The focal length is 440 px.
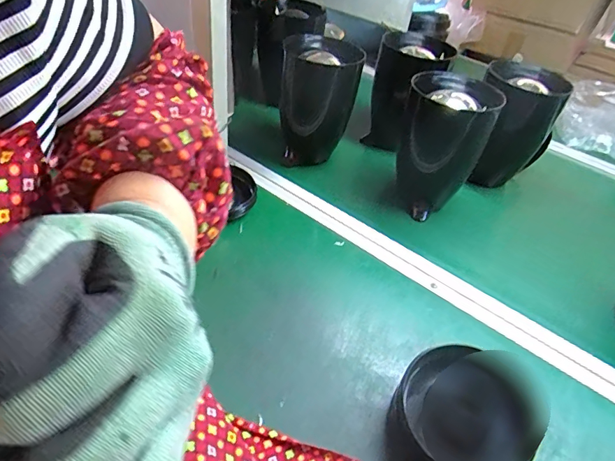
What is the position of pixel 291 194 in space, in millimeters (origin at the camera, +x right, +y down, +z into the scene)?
(-26, -57, 688)

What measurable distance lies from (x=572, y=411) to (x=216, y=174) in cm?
44.4

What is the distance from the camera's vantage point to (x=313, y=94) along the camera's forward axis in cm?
67.1

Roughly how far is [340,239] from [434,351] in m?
0.226

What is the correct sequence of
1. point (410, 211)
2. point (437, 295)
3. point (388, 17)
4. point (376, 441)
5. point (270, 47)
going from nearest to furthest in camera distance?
point (376, 441) < point (437, 295) < point (410, 211) < point (270, 47) < point (388, 17)

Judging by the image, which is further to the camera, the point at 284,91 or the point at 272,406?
the point at 284,91

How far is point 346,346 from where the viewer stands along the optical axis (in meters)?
0.495

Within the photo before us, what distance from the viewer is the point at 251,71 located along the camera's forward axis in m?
0.902

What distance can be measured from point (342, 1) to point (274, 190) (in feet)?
2.149

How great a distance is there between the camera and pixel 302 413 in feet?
1.409

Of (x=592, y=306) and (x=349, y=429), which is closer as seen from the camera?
(x=349, y=429)

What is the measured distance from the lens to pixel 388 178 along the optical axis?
0.749m

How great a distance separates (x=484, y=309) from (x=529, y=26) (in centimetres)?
145.5

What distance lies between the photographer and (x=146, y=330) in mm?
133

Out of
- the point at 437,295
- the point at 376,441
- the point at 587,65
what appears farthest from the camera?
the point at 587,65

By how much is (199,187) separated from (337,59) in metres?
0.499

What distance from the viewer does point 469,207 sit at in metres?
0.744

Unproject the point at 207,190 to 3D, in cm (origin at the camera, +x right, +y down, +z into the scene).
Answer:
(-6.1, -2.4, 26.4)

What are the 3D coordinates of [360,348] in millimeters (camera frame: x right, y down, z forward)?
(60, 134, 494)

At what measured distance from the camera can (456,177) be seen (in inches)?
28.19

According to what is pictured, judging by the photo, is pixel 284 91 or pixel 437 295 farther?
pixel 284 91

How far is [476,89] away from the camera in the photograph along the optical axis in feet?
2.071

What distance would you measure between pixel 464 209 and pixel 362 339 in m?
0.340
